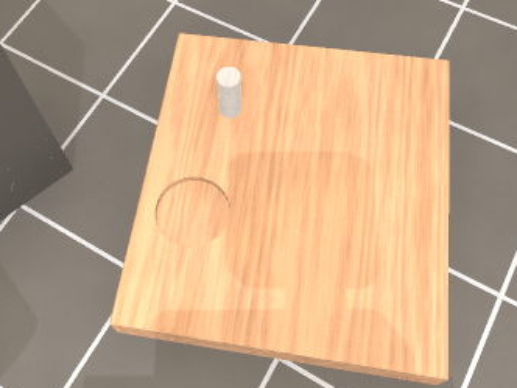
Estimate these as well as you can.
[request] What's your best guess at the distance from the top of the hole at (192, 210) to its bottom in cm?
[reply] 0.3
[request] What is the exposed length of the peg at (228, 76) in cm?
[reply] 2.0
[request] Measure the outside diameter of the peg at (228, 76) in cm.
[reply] 0.8
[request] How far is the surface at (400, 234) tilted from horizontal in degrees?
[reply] 0
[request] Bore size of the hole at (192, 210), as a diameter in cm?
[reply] 2.4
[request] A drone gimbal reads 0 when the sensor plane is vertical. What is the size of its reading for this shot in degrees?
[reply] 67
